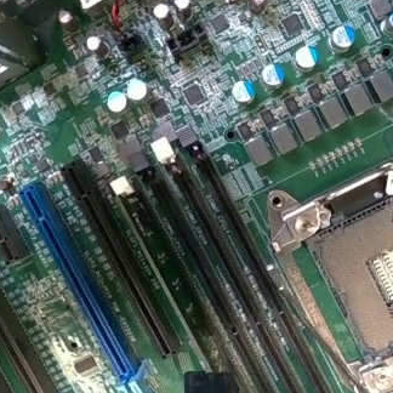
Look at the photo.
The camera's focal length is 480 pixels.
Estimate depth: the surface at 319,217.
19.3cm

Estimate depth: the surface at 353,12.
18.7cm

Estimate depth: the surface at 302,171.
19.4cm

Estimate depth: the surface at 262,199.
19.7cm

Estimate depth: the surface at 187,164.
19.7cm

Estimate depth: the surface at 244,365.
20.2cm

